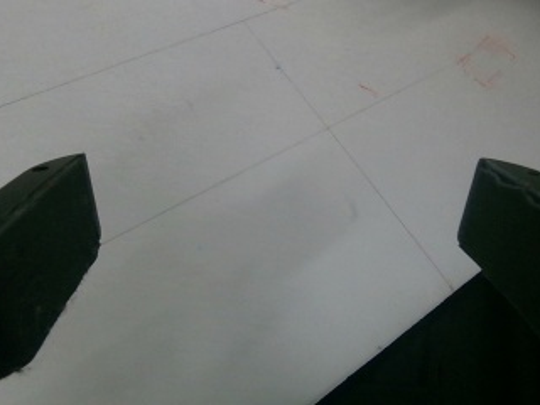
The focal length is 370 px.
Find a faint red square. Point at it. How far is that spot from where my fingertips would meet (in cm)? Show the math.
Where the fingertips would meet: pixel (272, 186), depth ~ 10.8 cm
Faint red square: pixel (486, 59), depth ~ 25.2 cm
Forward = object depth - fingertip depth = 25.2 - 10.8 = 14.4 cm
Right of the fingertips ~ 15.5 cm
Down from the fingertips ~ -9.5 cm
Straight-line distance = sqrt(forward**2 + right**2 + down**2) = sqrt(14.4**2 + 15.5**2 + (-9.5)**2) = 23.2 cm
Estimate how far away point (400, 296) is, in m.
0.179
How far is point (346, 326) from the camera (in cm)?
17.0
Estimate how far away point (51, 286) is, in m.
0.071
